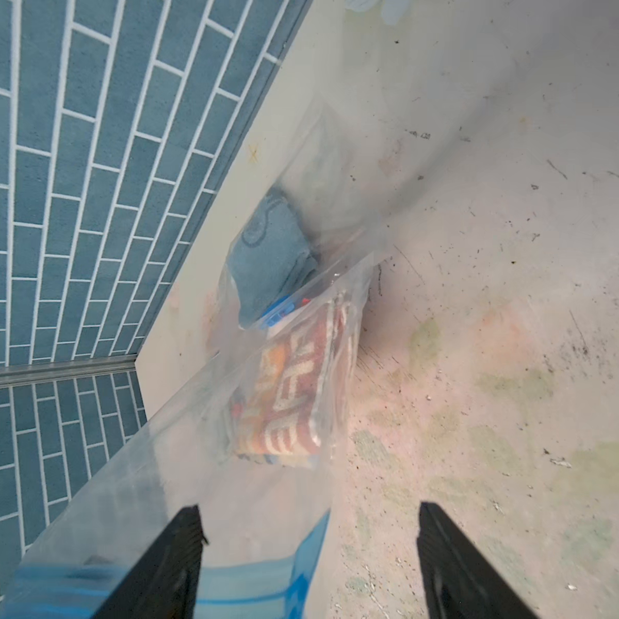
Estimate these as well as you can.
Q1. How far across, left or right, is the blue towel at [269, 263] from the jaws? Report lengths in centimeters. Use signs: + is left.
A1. +4.2

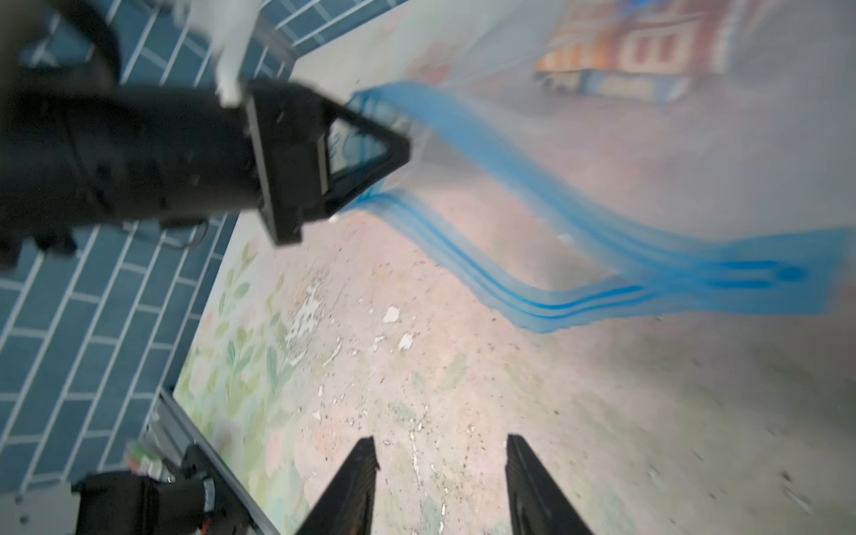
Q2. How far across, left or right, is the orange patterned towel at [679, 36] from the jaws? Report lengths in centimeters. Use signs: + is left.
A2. -19.6

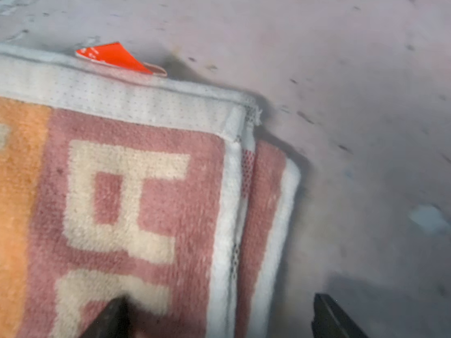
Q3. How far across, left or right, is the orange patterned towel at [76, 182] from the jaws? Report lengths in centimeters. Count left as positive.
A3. +5.0

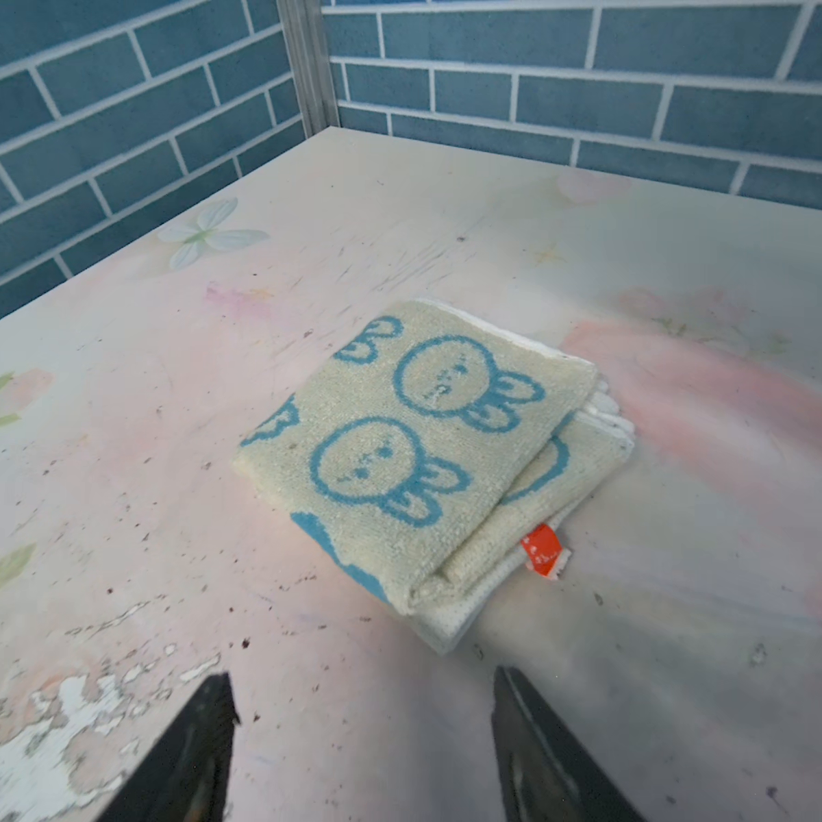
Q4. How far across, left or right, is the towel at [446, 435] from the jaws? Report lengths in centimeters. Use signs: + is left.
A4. -4.0

